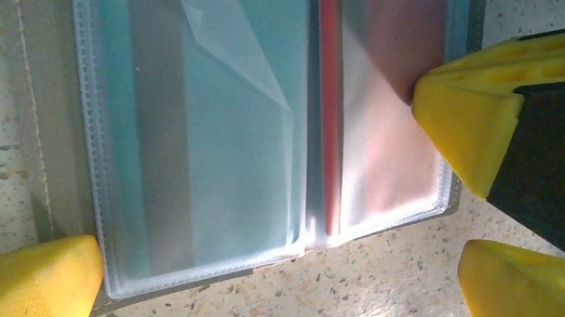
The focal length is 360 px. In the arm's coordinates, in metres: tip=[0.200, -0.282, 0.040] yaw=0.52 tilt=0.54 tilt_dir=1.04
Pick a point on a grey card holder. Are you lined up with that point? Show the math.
Grey card holder: at (41, 89)
Going straight down, the gripper lands at: (247, 224)
Offset right in the image ≈ -0.050 m
Offset up in the image ≈ 0.044 m
Image right, in the arm's axes = (cos(yaw), sin(yaw)) = (cos(0.52), sin(0.52)) = (0.868, 0.497)
Image up, in the arm's axes = (-sin(yaw), cos(yaw)) = (-0.497, 0.868)
Move = offset right · image right + offset up · image up = -0.050 · (0.868, 0.497) + 0.044 · (-0.497, 0.868) = (-0.065, 0.013) m
New position = tip + move = (0.200, -0.282) + (-0.065, 0.013) = (0.135, -0.269) m
Length of the move = √((-0.065)² + 0.013²) = 0.066 m
Lined up (within 0.02 m)? 0.066 ≥ 0.02, so no
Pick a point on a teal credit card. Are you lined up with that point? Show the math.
Teal credit card: at (227, 145)
Going straight down, the gripper lands at: (247, 224)
Offset right in the image ≈ -0.006 m
Offset up in the image ≈ 0.026 m
Image right, in the arm's axes = (cos(yaw), sin(yaw)) = (cos(0.52), sin(0.52)) = (0.868, 0.497)
Image up, in the arm's axes = (-sin(yaw), cos(yaw)) = (-0.497, 0.868)
Move = offset right · image right + offset up · image up = -0.006 · (0.868, 0.497) + 0.026 · (-0.497, 0.868) = (-0.018, 0.020) m
New position = tip + move = (0.200, -0.282) + (-0.018, 0.020) = (0.182, -0.262) m
Length of the move = √((-0.018)² + 0.020²) = 0.027 m
Lined up (within 0.02 m)? 0.027 ≥ 0.02, so no
